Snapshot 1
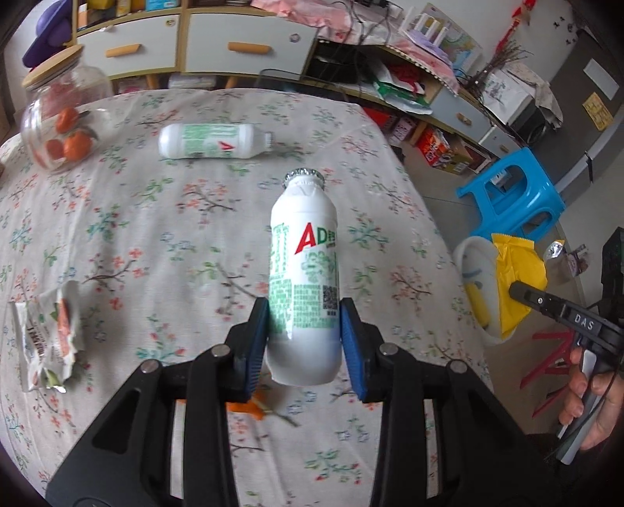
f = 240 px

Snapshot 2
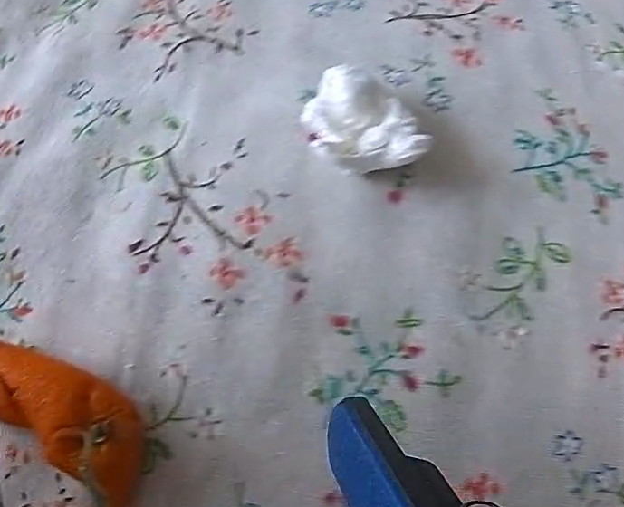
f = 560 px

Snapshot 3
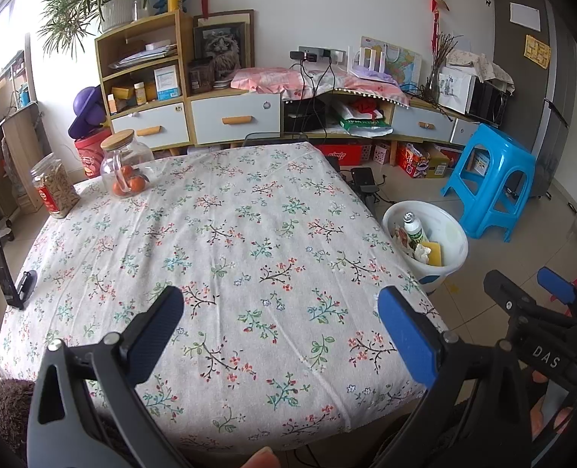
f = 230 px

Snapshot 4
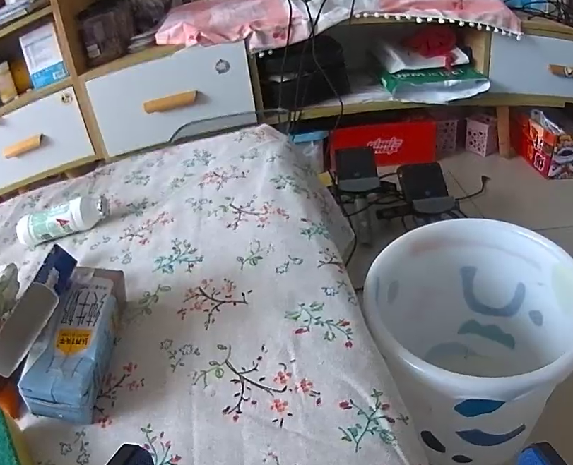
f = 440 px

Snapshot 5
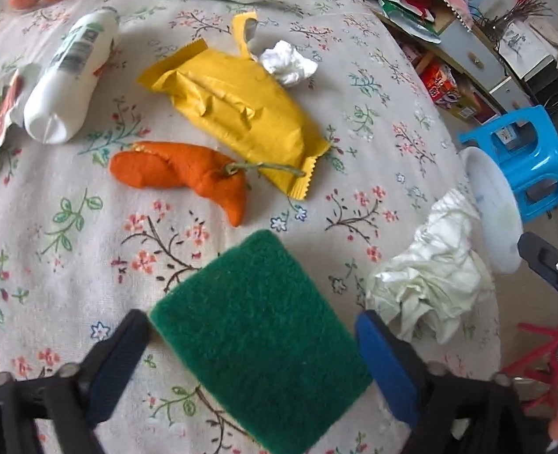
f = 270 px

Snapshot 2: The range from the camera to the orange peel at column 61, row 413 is 13 cm.
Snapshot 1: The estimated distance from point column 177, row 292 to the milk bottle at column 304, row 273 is 11 cm.
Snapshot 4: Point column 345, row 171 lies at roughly 90 cm from the camera.
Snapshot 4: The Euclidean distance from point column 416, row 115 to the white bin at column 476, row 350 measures 81 cm.
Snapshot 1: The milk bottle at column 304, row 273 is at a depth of 11 cm.
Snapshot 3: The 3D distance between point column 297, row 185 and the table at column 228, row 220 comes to 16 cm.
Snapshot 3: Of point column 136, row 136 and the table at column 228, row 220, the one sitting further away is point column 136, row 136.
